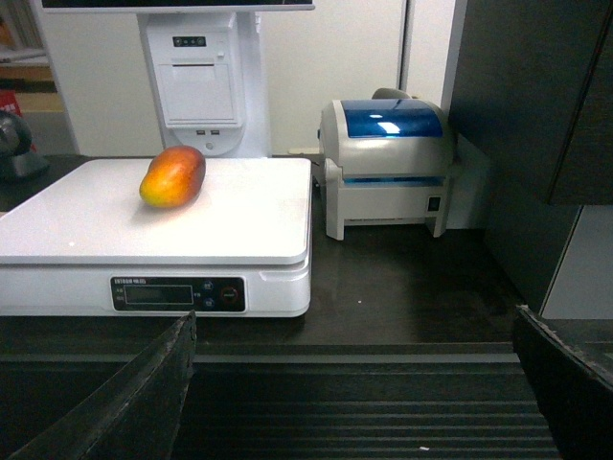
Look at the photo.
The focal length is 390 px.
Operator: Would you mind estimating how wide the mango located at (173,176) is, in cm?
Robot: 6.2 cm
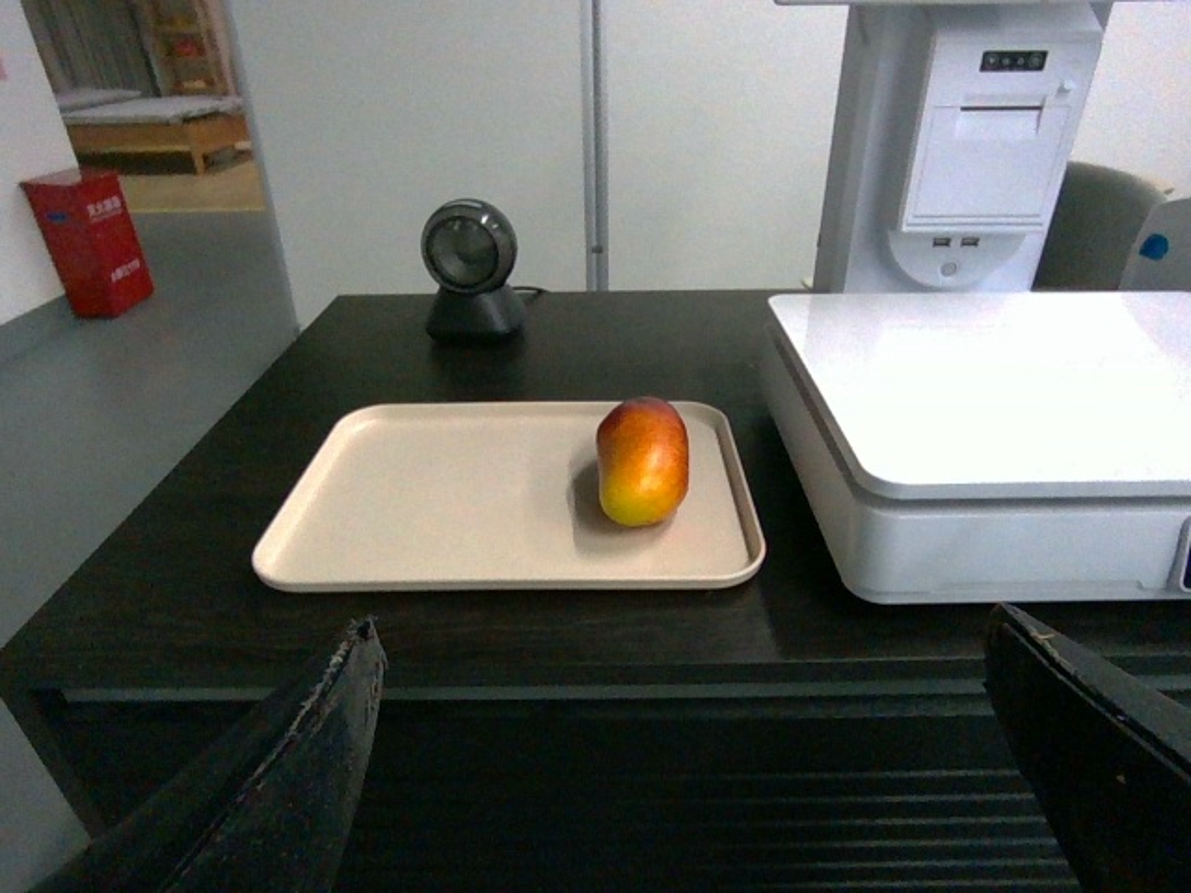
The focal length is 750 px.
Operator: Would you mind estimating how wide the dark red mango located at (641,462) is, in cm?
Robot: 5.8 cm
